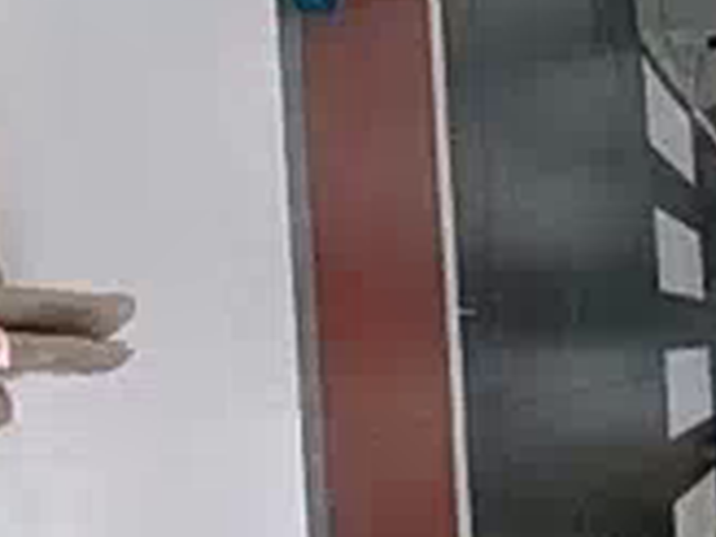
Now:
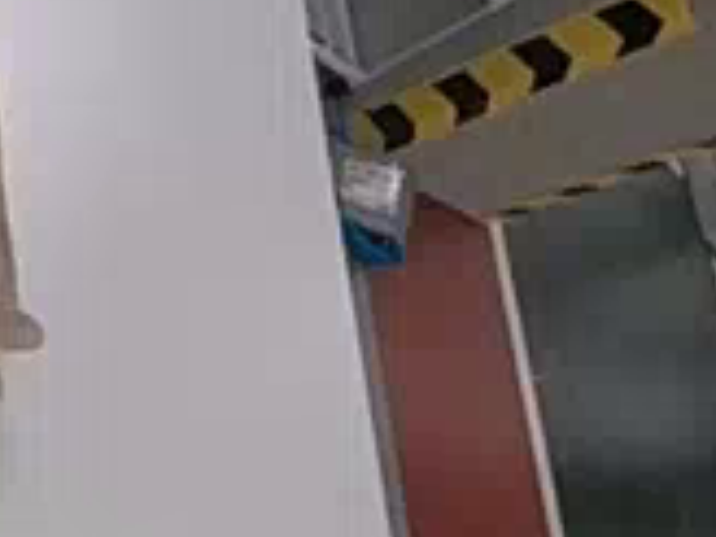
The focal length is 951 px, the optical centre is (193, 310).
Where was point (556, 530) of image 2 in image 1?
[452, 294]
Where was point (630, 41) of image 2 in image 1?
out of view
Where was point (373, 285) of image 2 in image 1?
[304, 32]
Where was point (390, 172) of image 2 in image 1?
out of view
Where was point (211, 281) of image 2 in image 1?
out of view
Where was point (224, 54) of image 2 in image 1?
out of view
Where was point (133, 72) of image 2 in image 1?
out of view
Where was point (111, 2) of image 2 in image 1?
out of view
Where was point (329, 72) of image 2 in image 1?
out of view
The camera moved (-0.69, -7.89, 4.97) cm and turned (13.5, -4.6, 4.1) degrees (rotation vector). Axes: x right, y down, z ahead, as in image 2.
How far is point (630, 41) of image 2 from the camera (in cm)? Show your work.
Match in image 1: out of view, so can't triangulate
Depth ≈ 197.3 cm
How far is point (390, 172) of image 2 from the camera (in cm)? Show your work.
Match in image 1: out of view, so can't triangulate
Depth ≈ 218.0 cm
